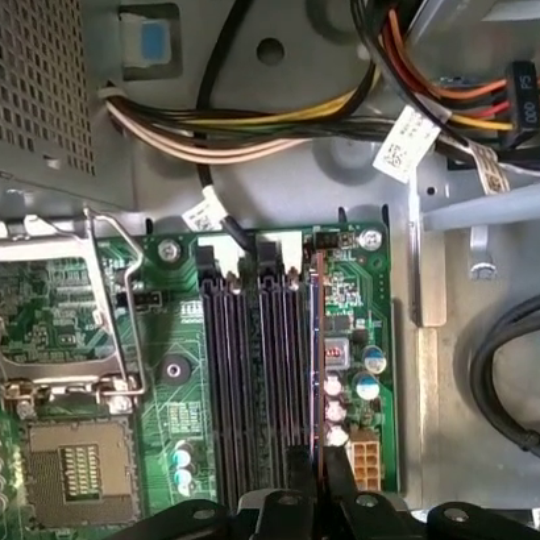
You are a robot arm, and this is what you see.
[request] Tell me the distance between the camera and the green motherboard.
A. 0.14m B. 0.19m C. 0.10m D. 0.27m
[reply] B. 0.19m
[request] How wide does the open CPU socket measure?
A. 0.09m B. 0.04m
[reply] B. 0.04m
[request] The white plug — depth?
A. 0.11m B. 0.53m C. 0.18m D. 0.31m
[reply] C. 0.18m
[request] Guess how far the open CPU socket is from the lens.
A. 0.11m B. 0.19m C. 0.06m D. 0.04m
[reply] B. 0.19m
